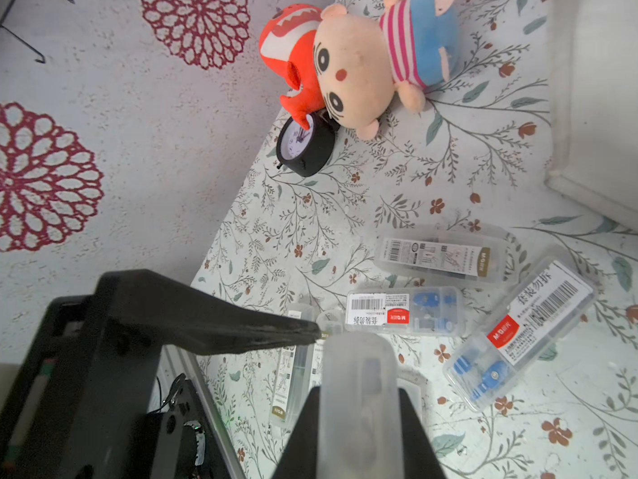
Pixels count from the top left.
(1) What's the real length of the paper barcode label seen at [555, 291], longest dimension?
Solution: ~76 millimetres.
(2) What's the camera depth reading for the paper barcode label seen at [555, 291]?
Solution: ~225 millimetres.
